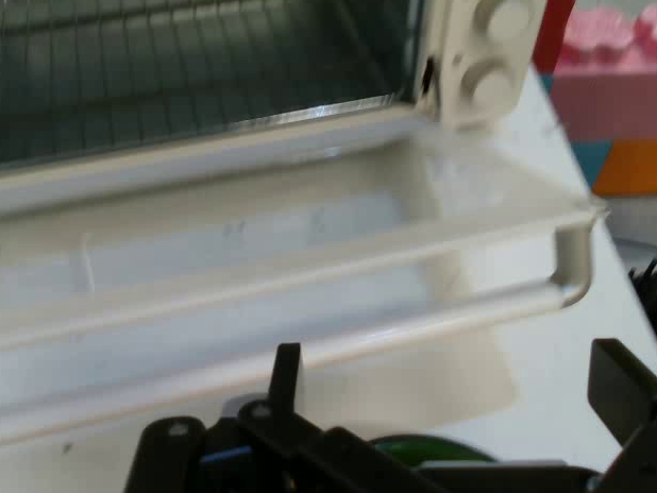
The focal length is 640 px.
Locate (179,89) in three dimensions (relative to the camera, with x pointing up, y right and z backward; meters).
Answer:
(0.136, -0.129, -0.560)

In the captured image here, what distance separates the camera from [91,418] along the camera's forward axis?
1.007ft

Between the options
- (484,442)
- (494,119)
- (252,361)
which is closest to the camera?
(252,361)

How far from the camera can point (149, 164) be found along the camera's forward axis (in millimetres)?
482

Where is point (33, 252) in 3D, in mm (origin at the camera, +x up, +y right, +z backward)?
(-5, -232, -509)

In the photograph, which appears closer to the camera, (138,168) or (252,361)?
(252,361)

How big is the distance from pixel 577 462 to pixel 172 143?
0.362 m

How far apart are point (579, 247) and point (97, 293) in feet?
1.109

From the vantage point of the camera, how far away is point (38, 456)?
0.411 meters

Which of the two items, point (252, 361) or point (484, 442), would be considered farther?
point (484, 442)

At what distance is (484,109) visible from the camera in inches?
21.00

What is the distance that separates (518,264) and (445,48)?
172 millimetres

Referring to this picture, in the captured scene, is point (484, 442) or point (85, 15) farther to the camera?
point (85, 15)

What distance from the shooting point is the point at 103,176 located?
47.2cm

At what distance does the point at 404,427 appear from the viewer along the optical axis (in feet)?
1.375

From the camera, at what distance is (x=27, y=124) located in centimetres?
53.1

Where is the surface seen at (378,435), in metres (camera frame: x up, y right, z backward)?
(-0.122, 0.033, -0.416)

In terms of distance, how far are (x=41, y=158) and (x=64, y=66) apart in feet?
0.445

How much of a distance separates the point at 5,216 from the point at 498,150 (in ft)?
1.382

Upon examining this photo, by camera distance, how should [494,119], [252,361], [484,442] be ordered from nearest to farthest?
[252,361] → [484,442] → [494,119]

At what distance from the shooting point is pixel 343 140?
20.21 inches

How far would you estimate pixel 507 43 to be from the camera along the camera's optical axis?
0.489m

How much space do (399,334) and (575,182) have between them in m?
0.299
